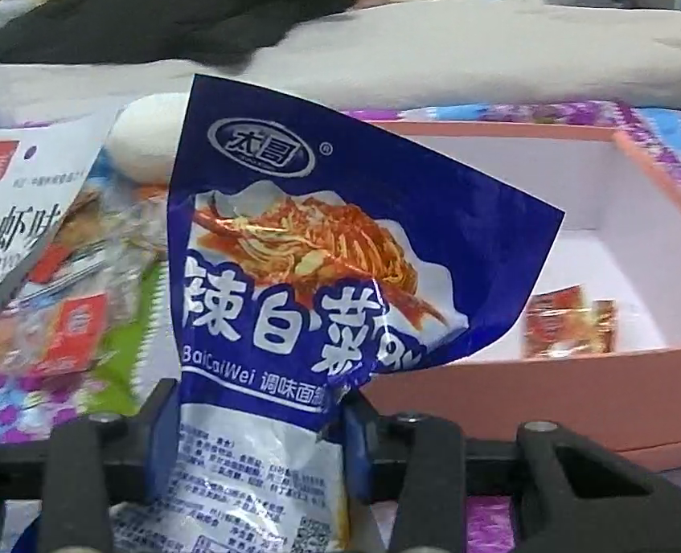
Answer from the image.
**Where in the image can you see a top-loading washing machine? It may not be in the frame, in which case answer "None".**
None

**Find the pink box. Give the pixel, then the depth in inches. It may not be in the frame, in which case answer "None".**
(581, 379), 11.7 inches

